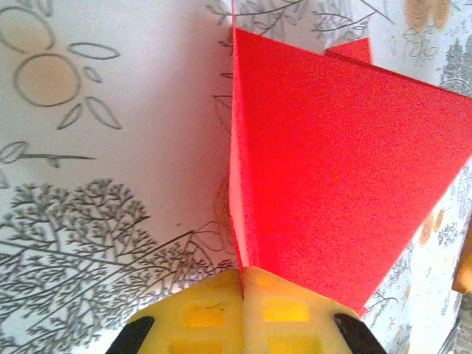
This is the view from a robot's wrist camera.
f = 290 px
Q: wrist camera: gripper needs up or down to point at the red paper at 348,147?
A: Up
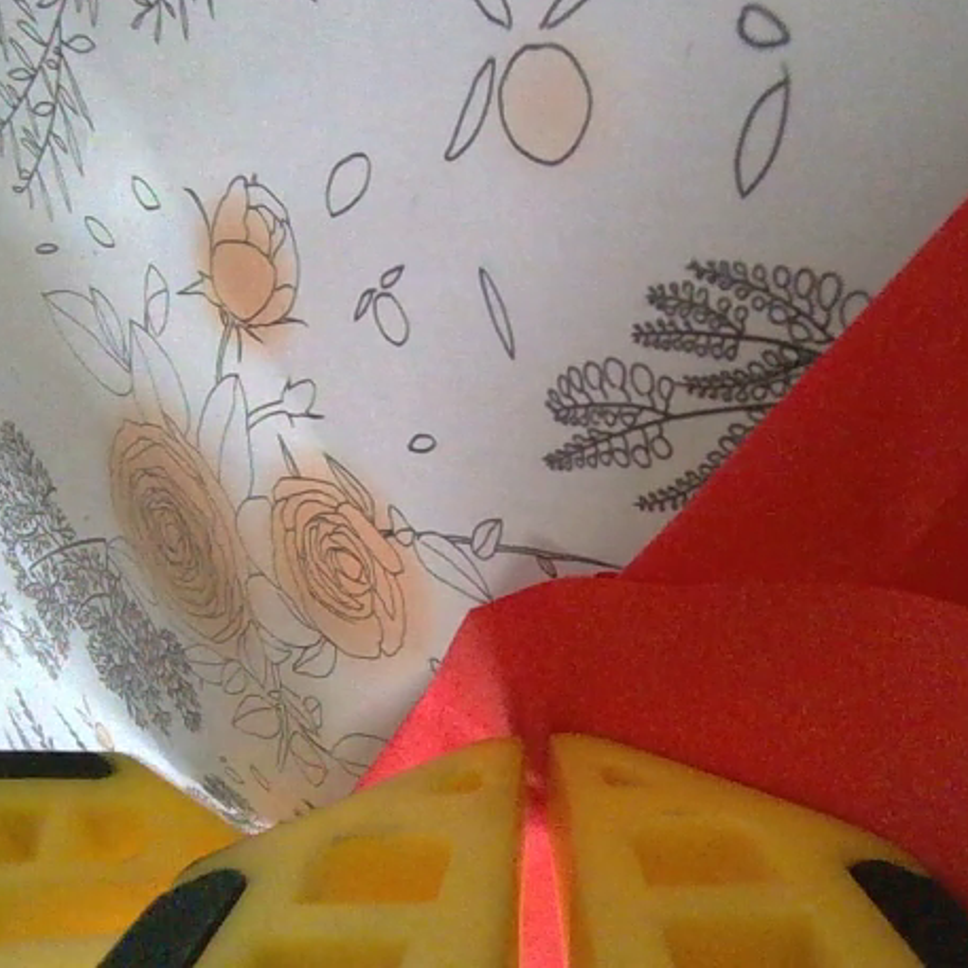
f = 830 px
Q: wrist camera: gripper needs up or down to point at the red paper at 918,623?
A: Up
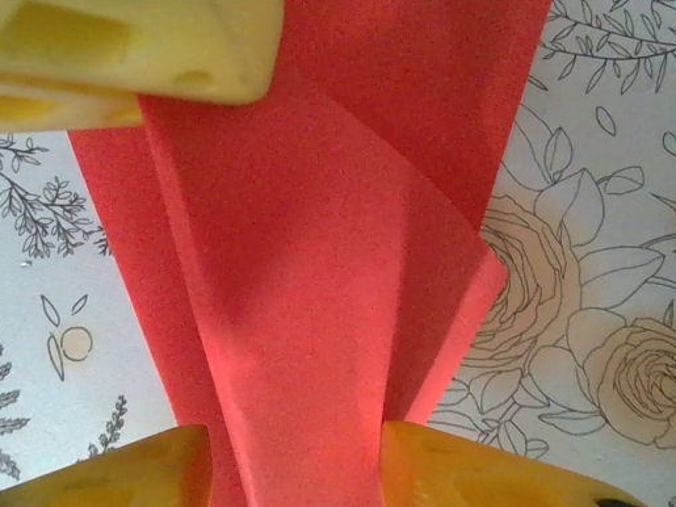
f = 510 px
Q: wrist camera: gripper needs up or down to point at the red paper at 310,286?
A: Up
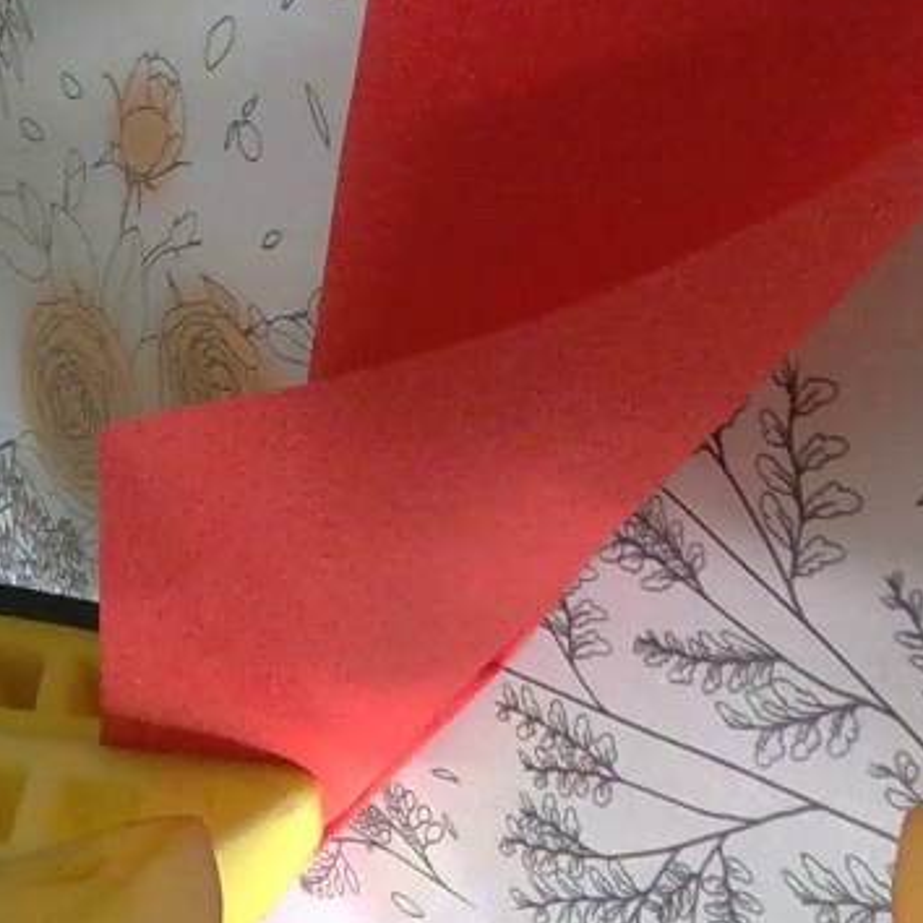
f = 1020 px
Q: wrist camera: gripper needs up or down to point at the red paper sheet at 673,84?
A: Up
